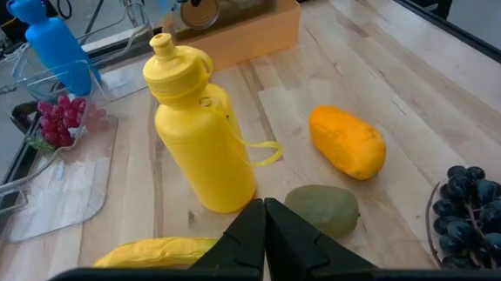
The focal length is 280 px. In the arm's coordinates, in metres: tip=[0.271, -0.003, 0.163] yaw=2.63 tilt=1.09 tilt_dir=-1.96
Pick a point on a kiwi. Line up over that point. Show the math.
Kiwi: pixel (323, 209)
Spot straight below the gripper: below the image
Error right in the image ~ 0.033 m
Error up in the image ~ 0.077 m
Image right, in the arm's axes = (cos(yaw), sin(yaw)) = (cos(2.63), sin(2.63)) = (-0.872, 0.490)
Image up, in the arm's axes = (-sin(yaw), cos(yaw)) = (-0.490, -0.872)
Move = error right * image right + error up * image up = 0.033 * (-0.872, 0.490) + 0.077 * (-0.490, -0.872) = (-0.067, -0.051) m
Goal = tip + move = (0.271, -0.003) + (-0.067, -0.051) = (0.204, -0.054) m
Distance to move = sqrt((-0.067)**2 + (-0.051)**2) = 0.084 m
Lined up to begin with (within 0.02 m)? 0.084 >= 0.02, so no
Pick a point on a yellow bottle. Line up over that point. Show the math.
Yellow bottle: pixel (197, 138)
Spot straight below the gripper: below the image
Error right in the image ~ -0.060 m
Error up in the image ~ 0.111 m
Image right, in the arm's axes = (cos(yaw), sin(yaw)) = (cos(2.63), sin(2.63)) = (-0.872, 0.490)
Image up, in the arm's axes = (-sin(yaw), cos(yaw)) = (-0.490, -0.872)
Move = error right * image right + error up * image up = -0.060 * (-0.872, 0.490) + 0.111 * (-0.490, -0.872) = (-0.002, -0.126) m
Goal = tip + move = (0.271, -0.003) + (-0.002, -0.126) = (0.269, -0.129) m
Distance to move = sqrt((-0.002)**2 + (-0.126)**2) = 0.126 m
Lined up to begin with (within 0.02 m)? 0.126 >= 0.02, so no
